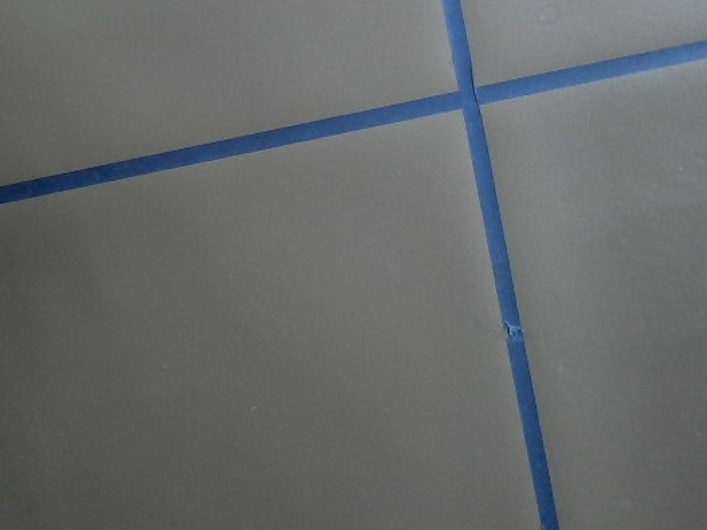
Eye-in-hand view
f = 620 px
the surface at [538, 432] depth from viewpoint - 0.361 m
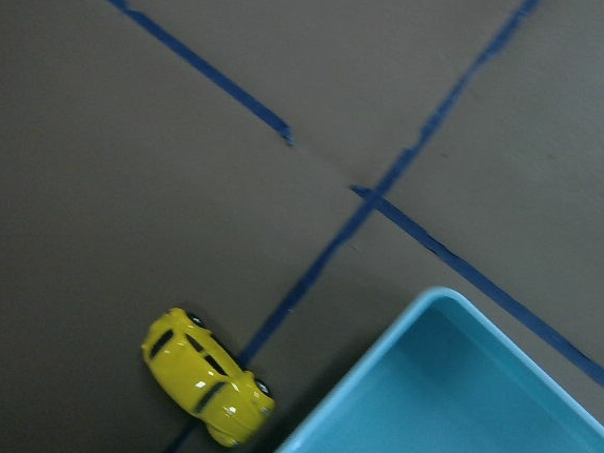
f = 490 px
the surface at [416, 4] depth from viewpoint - 0.383 m
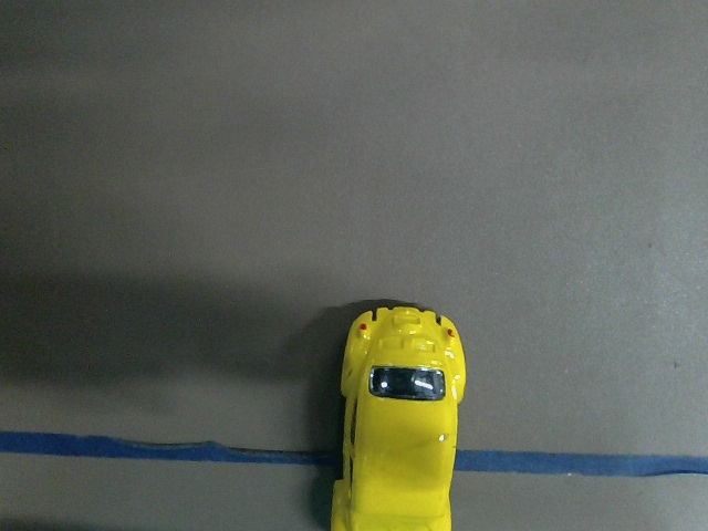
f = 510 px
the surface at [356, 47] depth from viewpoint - 0.194 m
